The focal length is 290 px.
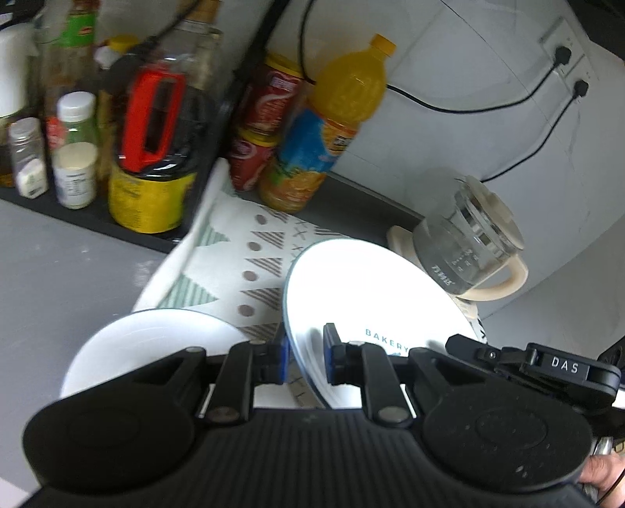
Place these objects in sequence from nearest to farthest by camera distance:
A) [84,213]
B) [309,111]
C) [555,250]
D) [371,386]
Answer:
1. [371,386]
2. [84,213]
3. [309,111]
4. [555,250]

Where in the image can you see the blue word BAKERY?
[387, 341]

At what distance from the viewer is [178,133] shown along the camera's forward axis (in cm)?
21.4

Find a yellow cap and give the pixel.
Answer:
(383, 45)

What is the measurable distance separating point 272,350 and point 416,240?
406 mm

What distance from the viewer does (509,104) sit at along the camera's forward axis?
353 millimetres

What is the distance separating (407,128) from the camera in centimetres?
40.8

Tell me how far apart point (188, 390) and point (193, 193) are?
204 millimetres

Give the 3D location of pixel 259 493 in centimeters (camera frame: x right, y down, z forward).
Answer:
(-0.9, 4.0, 3.8)

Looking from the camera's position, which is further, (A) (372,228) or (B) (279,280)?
(A) (372,228)

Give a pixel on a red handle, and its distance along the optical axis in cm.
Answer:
(152,156), 21.7 cm

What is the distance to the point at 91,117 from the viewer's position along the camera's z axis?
0.20 metres

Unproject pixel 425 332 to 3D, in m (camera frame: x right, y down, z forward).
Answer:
(0.088, 0.054, 0.203)

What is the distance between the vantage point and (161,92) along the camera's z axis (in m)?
0.18

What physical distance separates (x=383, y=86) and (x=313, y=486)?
0.36 meters

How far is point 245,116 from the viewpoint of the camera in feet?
1.09

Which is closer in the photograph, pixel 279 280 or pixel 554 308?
pixel 279 280

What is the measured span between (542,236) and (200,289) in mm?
842

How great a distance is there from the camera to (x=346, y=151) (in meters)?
0.44

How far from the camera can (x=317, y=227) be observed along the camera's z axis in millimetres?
444
